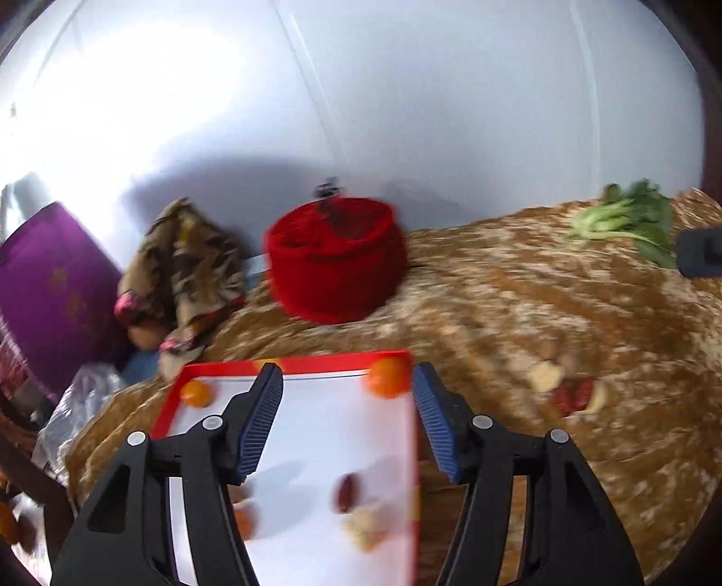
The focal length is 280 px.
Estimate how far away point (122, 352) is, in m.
0.36
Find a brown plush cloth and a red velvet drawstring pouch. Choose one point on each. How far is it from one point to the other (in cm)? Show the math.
Brown plush cloth: at (485, 290), depth ≈ 27.0 cm
Red velvet drawstring pouch: at (337, 251), depth ≈ 26.5 cm
Difference in the image plane ≈ 16.0 cm
Depth difference = 27.0 - 26.5 = 0.5 cm
Total distance = √(difference in the image plane² + depth difference²) = √(16.0² + 0.5²) = 16.0 cm
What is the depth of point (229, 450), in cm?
6.6
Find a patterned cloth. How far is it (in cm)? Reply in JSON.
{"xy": [184, 277], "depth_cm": 31.8}
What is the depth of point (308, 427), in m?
0.22
